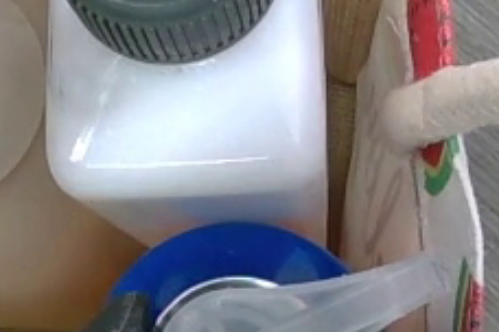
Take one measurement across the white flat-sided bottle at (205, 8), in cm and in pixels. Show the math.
Actual span ≈ 4.4 cm
Edge pixels: (51, 8), (320, 8)
Apparent span = 320 − 51 = 269 px
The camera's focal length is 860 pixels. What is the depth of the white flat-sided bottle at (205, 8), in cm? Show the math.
Distance = focal length × actual span ÷ apparent span = 860 × 4.4 ÷ 269 = 14.1 cm
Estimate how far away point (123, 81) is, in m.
0.137
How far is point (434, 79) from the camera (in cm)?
14.5
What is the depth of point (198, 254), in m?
0.155
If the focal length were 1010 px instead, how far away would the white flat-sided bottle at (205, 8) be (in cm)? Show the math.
Distance = focal length × actual span ÷ apparent span = 1010 × 4.4 ÷ 269 = 16.5 cm
